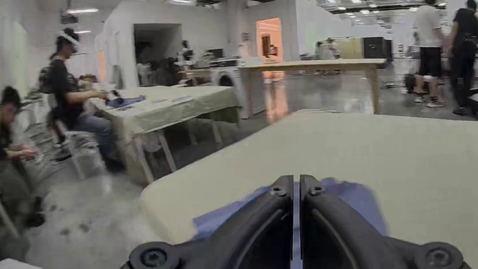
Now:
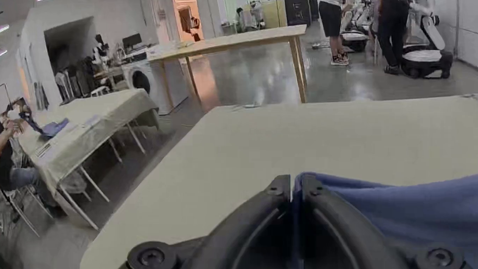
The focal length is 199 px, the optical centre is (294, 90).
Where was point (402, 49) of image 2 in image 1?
[470, 91]
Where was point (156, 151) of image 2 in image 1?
[229, 144]
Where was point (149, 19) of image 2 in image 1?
[233, 38]
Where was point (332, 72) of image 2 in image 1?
[403, 108]
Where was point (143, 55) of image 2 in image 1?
[233, 62]
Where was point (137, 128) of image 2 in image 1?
[218, 122]
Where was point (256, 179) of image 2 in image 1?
[341, 153]
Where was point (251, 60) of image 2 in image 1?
[324, 92]
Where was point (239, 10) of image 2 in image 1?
[319, 43]
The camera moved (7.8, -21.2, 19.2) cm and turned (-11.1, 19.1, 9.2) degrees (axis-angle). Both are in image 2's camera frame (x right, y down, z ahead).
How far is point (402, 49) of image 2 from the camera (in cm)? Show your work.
In image 1: (470, 91)
Lens distortion: too large to triangulate
Estimated depth ≈ 233.5 cm
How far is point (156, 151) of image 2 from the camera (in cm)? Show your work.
In image 1: (229, 144)
Lens distortion: too large to triangulate
Estimated depth ≈ 151.6 cm
